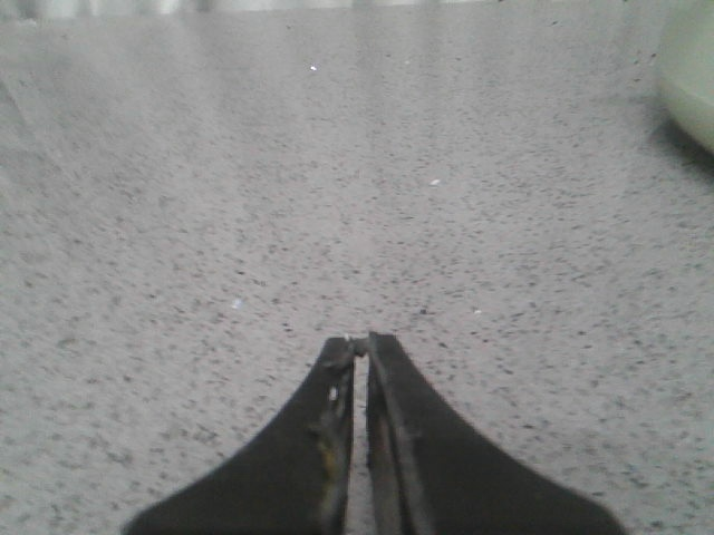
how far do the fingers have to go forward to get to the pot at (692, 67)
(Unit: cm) 16.0cm
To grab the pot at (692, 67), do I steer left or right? Right
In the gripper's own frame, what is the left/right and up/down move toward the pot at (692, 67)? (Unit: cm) 15.2cm right, 5.9cm up
